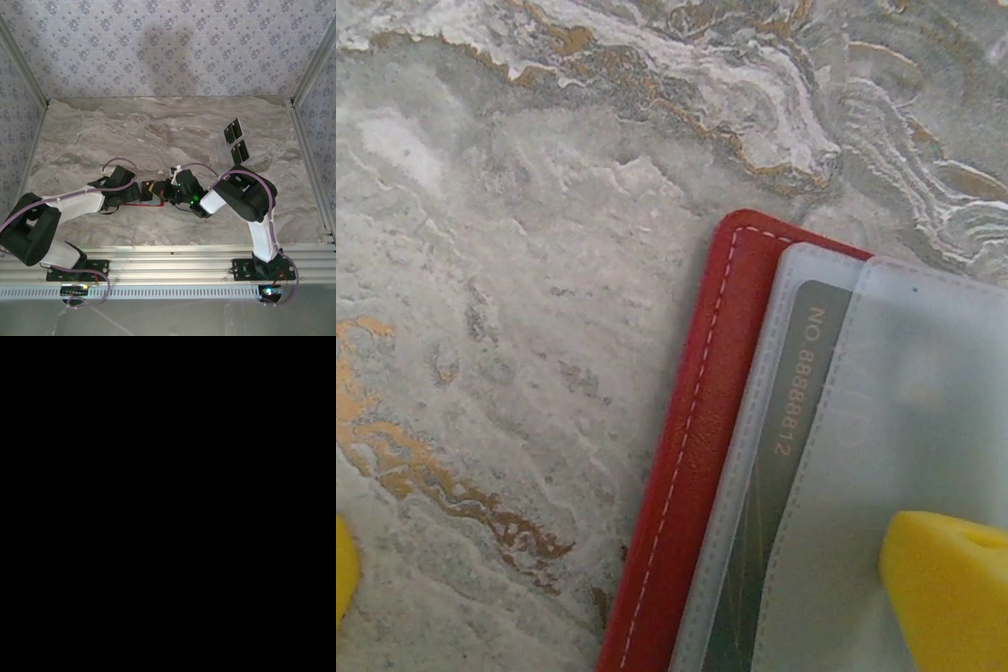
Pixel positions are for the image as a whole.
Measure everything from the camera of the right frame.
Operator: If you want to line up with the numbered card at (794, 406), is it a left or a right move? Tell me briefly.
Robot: Hmm, right.
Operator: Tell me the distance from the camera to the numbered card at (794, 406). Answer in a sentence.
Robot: That's 0.095m.
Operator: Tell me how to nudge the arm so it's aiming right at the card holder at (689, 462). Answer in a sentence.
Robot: Move 0.013m right and 0.010m up to align with the card holder at (689, 462).
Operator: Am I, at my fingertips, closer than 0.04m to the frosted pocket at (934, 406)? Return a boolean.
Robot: False
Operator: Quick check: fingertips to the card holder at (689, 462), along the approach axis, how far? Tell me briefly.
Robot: Around 0.009m to go.
